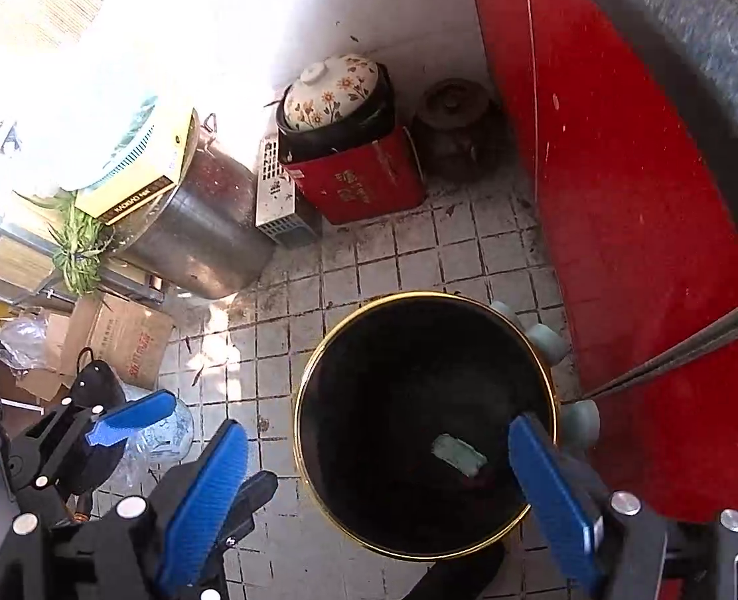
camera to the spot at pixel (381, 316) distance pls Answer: Close to 40.2 centimeters.
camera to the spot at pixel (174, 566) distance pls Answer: Close to 6.1 centimeters.
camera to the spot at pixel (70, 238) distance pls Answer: Close to 74.3 centimeters.
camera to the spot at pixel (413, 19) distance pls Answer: Close to 74.5 centimeters.
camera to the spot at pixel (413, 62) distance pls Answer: Close to 85.9 centimeters.
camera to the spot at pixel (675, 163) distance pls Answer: Close to 17.5 centimeters.
